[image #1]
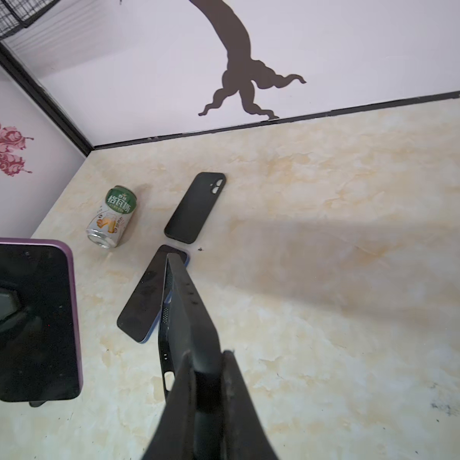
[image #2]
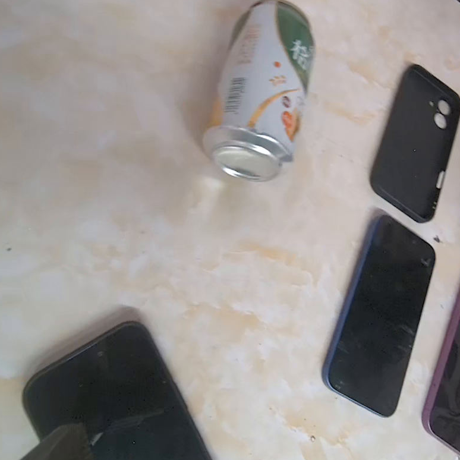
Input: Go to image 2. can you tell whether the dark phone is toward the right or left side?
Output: Right
